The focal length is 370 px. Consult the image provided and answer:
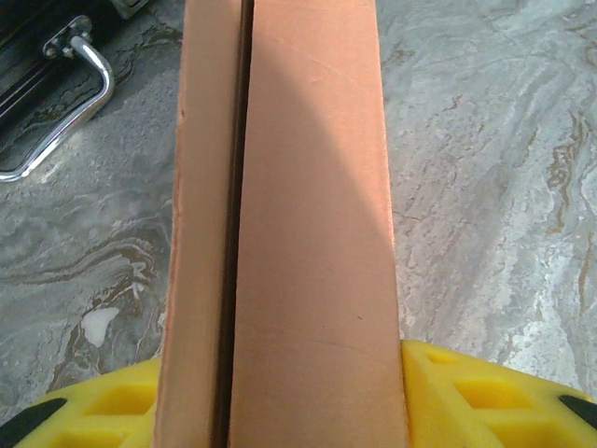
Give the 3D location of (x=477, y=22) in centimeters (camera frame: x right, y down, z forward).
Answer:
(11.2, -13.0, 23.3)

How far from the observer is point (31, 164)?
8.96 inches

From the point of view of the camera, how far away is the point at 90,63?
23.2cm

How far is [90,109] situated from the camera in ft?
0.773

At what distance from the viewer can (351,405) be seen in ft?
0.239

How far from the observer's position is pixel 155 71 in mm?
251

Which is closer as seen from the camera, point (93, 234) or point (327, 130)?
point (327, 130)

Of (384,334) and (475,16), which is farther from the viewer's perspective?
(475,16)

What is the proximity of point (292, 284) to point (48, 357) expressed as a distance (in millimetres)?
187

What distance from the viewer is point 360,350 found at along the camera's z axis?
0.076m

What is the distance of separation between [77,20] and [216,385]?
0.256 meters

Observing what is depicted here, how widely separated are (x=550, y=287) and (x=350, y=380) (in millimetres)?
153

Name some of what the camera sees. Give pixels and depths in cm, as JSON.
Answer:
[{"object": "paper box", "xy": [309, 234], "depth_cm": 8.4}]

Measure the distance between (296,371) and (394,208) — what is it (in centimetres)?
14.1

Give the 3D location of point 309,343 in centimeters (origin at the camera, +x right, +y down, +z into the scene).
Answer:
(0.1, 2.5, 7.6)

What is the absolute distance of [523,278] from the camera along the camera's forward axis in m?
0.181

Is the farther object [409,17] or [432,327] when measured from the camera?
[409,17]

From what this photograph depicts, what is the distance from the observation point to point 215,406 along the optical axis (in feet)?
0.236
